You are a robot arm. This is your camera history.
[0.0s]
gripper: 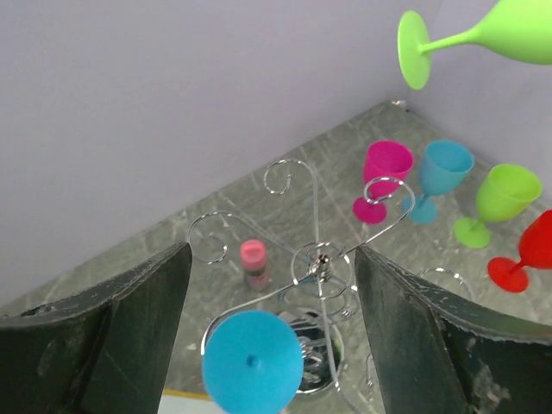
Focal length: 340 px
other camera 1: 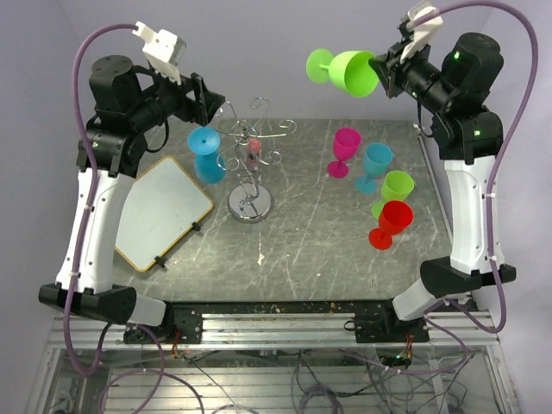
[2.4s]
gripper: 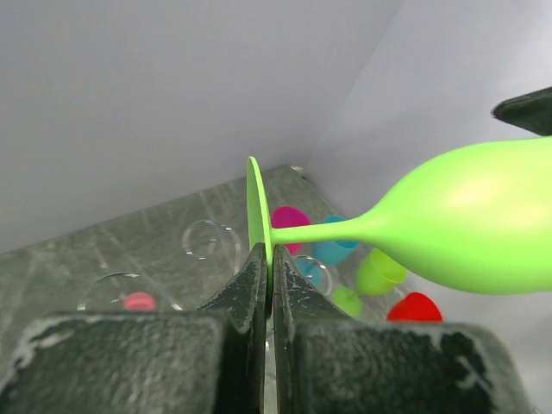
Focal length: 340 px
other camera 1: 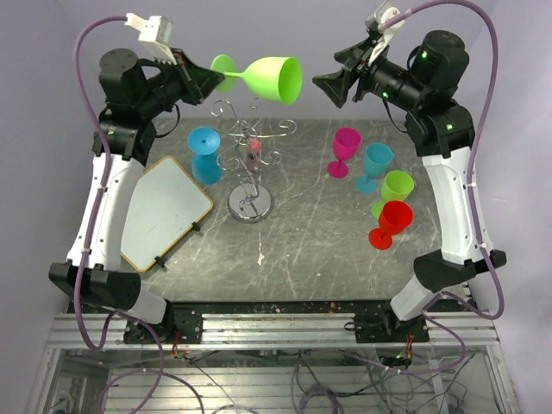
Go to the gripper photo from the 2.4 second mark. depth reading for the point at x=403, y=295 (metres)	0.865
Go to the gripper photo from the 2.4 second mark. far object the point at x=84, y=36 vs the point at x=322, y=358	point at x=84, y=36
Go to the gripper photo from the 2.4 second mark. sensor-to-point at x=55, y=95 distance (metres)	0.426
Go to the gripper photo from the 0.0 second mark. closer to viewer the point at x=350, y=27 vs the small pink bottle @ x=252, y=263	small pink bottle @ x=252, y=263
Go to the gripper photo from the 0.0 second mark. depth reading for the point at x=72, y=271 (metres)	0.656
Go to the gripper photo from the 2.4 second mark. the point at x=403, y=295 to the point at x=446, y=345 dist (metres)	0.915
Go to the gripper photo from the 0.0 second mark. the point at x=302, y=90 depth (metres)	0.724
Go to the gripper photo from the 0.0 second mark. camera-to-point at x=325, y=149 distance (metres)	0.848
